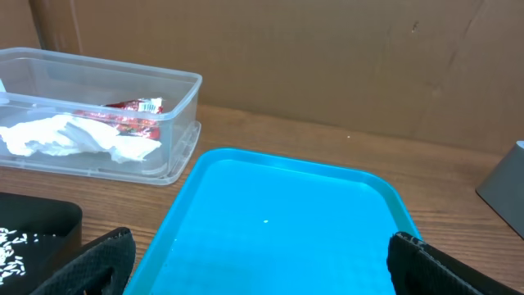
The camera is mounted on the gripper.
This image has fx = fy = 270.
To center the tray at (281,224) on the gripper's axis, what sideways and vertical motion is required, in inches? 0.9 to the right, then 6.1 down
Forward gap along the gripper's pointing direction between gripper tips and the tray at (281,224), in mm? 181
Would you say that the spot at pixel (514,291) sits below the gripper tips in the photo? Yes.
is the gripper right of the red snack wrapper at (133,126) Yes.
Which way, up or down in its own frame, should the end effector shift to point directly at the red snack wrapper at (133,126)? down
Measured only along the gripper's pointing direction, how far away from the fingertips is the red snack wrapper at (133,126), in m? 0.228
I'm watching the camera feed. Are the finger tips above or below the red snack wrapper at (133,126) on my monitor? Below.
